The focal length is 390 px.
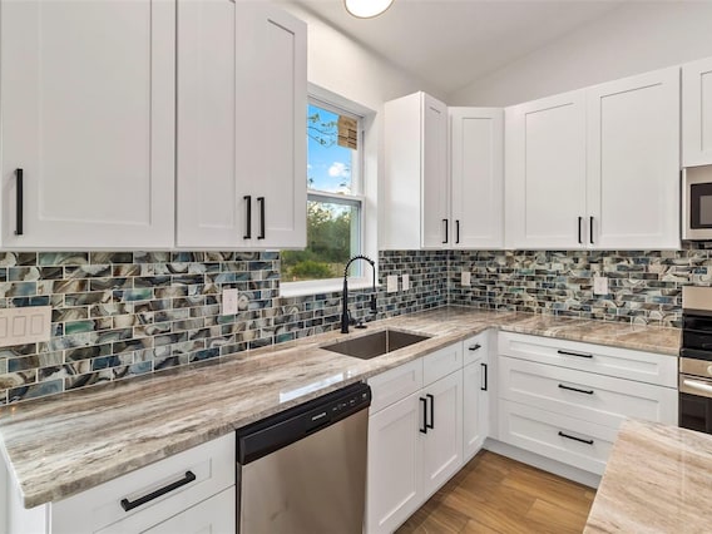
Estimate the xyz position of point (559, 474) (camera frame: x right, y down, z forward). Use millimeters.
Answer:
(1249, 1275, 2406)

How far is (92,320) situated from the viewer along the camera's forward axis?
1.33 m

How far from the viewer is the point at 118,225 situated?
1114mm

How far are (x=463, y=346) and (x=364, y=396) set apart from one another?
97cm

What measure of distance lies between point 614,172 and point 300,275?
2012 mm

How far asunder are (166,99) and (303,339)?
1.32m

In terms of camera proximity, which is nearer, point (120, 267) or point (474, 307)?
point (120, 267)

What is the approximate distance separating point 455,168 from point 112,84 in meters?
2.24

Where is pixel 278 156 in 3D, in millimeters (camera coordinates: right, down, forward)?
(-316, -452, 1565)

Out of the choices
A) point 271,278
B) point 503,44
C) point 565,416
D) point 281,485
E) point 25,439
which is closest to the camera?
point 25,439

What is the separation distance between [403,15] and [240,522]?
106 inches

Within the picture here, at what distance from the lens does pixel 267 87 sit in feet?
4.98

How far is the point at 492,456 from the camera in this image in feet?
8.61

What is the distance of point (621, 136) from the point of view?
237 cm

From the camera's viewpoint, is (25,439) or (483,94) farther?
(483,94)

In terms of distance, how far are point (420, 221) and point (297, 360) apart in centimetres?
131

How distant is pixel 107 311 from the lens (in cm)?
136

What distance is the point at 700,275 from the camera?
238 centimetres

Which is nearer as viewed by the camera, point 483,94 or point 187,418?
point 187,418

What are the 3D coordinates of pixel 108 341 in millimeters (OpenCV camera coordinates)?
(-894, 269, 1367)

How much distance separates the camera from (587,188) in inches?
98.4

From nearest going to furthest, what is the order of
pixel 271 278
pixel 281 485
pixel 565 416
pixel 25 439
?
pixel 25 439 < pixel 281 485 < pixel 271 278 < pixel 565 416

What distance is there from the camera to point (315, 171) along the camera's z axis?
237 cm
